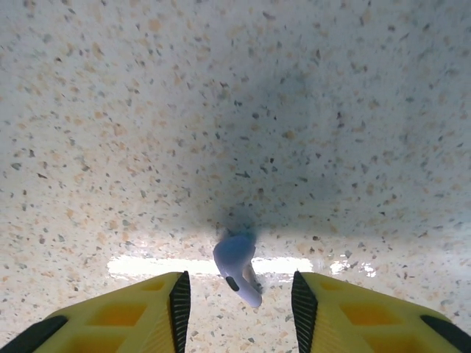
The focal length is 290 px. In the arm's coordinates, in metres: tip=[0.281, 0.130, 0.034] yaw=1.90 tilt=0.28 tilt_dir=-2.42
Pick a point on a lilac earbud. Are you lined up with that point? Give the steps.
Lilac earbud: pixel (236, 268)
Going straight down, the gripper lands at: (244, 263)
Offset right in the image: about -0.003 m
Offset up in the image: about -0.001 m
Image right, in the arm's axes = (cos(yaw), sin(yaw)) = (cos(1.90), sin(1.90)) = (-0.323, 0.946)
Image up, in the arm's axes = (-sin(yaw), cos(yaw)) = (-0.946, -0.323)
Move = offset right * image right + offset up * image up = -0.003 * (-0.323, 0.946) + (-0.001) * (-0.946, -0.323) = (0.002, -0.003) m
New position = tip + move = (0.281, 0.130) + (0.002, -0.003) = (0.283, 0.127) m
Distance to move = sqrt(0.002^2 + (-0.003)^2) = 0.004 m
Lined up (within 0.02 m)? 0.004 < 0.02, so yes
